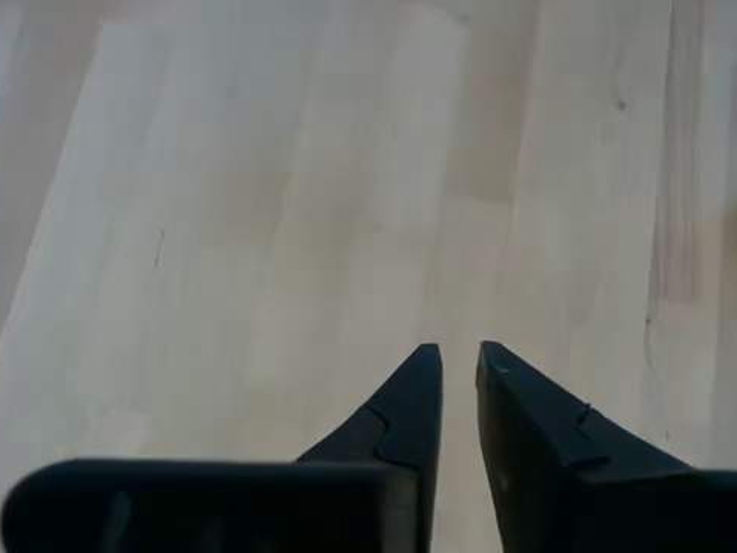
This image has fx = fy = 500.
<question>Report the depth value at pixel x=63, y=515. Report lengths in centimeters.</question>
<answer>3.8</answer>
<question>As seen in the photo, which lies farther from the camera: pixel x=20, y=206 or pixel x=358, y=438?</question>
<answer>pixel x=20, y=206</answer>
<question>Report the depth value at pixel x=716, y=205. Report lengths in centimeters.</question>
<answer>31.2</answer>
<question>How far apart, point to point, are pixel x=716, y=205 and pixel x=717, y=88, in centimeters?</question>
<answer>8.6</answer>
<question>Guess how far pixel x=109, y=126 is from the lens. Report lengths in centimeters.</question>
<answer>31.4</answer>
